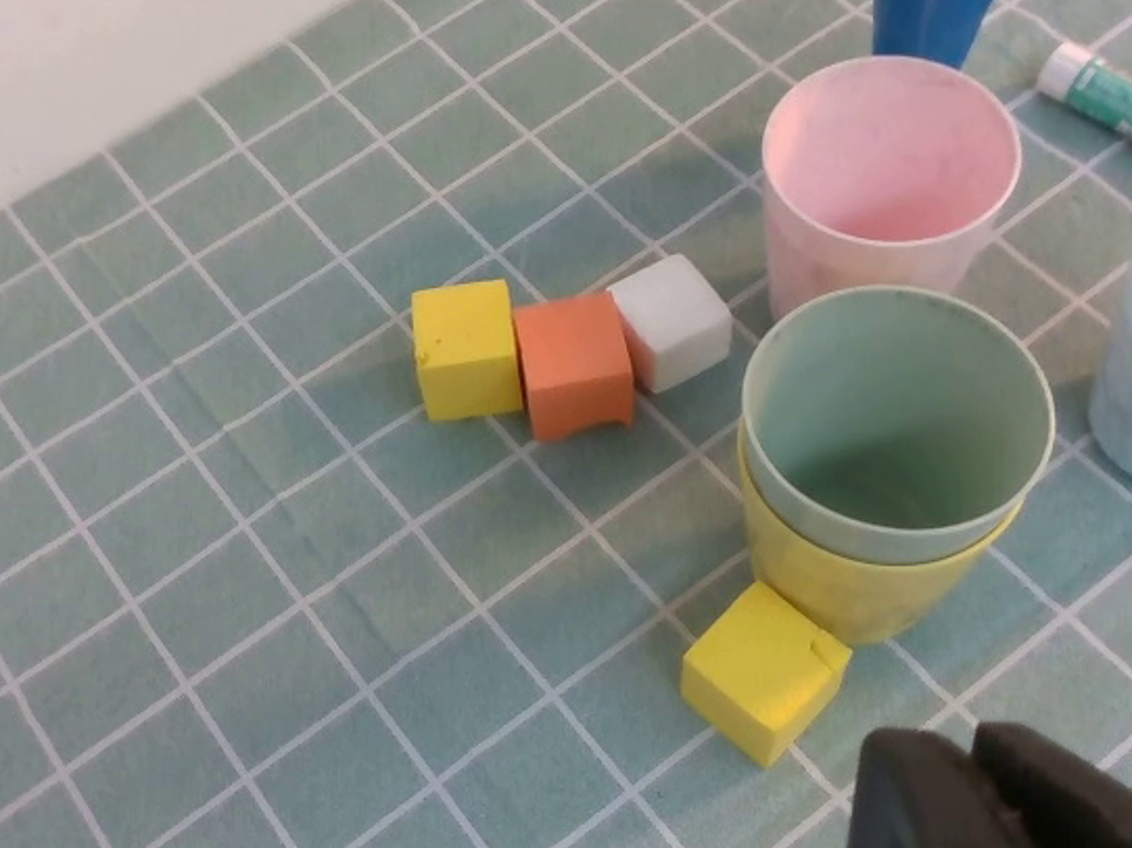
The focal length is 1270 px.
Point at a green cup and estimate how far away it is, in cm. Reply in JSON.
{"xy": [897, 412], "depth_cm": 39.4}
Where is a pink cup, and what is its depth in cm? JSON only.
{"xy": [888, 151], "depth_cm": 44.3}
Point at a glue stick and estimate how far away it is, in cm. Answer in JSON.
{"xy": [1078, 78], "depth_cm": 50.6}
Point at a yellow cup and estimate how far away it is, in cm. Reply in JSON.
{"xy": [865, 602], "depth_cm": 36.6}
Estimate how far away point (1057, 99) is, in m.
0.52
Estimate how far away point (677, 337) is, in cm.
45.8
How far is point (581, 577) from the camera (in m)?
0.45
